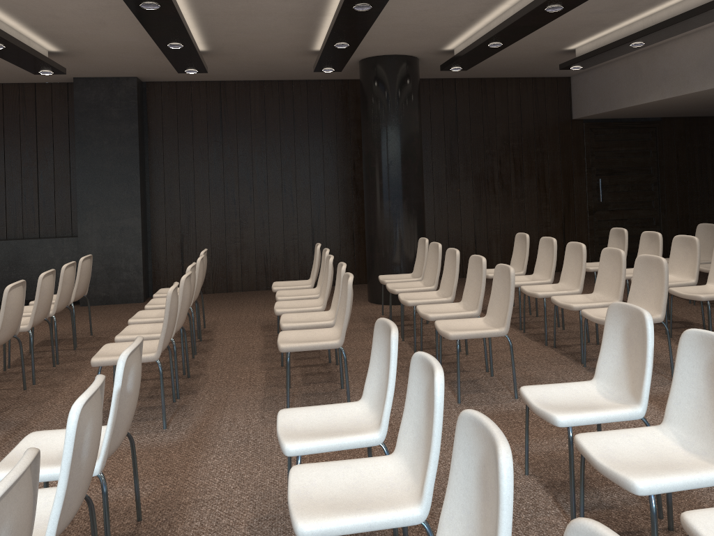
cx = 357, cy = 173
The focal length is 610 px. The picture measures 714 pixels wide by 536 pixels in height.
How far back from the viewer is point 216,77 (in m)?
8.81

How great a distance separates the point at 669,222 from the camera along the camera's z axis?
1017 centimetres

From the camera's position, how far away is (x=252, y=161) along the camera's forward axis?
916 cm

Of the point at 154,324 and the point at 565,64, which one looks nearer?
the point at 154,324

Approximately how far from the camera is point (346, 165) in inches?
369

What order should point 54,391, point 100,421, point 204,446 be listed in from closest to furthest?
point 100,421, point 204,446, point 54,391

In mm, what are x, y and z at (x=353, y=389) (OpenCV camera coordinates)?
(-24, 1620, 4598)

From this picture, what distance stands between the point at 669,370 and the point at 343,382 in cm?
255

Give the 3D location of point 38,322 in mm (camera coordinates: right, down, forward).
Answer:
(-2688, 1253, 5161)

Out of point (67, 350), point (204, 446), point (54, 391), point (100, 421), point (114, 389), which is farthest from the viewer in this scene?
point (67, 350)

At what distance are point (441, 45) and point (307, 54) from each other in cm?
163

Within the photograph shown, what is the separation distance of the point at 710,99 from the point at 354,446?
289 inches

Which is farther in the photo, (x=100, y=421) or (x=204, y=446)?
(x=204, y=446)

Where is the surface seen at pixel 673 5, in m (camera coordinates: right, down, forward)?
(3.06, -1.62, 5.90)

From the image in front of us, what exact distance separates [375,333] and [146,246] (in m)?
6.63

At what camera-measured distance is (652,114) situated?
31.8 ft

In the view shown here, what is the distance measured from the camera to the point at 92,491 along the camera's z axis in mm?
3165

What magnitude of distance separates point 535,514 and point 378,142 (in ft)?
17.5

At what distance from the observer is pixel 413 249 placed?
7728mm

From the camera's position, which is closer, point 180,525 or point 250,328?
point 180,525

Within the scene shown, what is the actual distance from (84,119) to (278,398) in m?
5.64

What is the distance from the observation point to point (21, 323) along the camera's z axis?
17.2ft

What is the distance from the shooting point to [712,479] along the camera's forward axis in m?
2.16
